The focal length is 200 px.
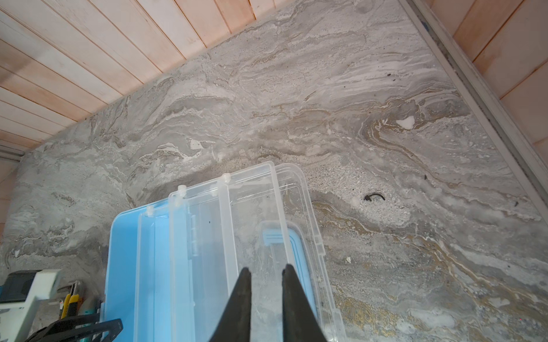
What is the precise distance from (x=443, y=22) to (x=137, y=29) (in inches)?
23.44

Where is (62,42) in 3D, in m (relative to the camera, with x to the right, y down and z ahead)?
(-0.461, -0.263, 0.390)

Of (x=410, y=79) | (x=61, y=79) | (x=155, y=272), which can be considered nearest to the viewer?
(x=410, y=79)

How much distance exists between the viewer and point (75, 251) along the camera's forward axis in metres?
0.419

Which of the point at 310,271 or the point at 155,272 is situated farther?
the point at 155,272

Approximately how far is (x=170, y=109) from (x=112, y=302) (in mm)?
353

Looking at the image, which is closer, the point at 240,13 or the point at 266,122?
the point at 266,122

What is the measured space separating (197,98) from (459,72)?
0.463 metres

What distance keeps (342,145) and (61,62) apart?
0.648 m

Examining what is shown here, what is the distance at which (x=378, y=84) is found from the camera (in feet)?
1.010

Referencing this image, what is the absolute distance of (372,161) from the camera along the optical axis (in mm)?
284

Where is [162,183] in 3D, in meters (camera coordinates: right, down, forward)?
(-0.229, 0.023, 0.389)

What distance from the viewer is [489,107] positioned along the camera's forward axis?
29.3 cm

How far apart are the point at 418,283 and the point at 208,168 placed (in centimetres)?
34.1

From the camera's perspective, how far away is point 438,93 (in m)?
0.281

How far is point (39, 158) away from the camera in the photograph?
0.568m

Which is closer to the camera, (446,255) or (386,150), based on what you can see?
(446,255)

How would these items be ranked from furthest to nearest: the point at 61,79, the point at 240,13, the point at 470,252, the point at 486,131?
the point at 61,79 → the point at 240,13 → the point at 486,131 → the point at 470,252

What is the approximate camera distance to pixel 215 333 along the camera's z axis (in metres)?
0.060

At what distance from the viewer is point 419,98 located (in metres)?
0.286

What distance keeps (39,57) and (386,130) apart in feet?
2.385

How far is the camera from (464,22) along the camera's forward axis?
0.315m

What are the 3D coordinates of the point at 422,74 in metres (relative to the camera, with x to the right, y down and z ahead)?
(0.212, -0.130, 0.292)
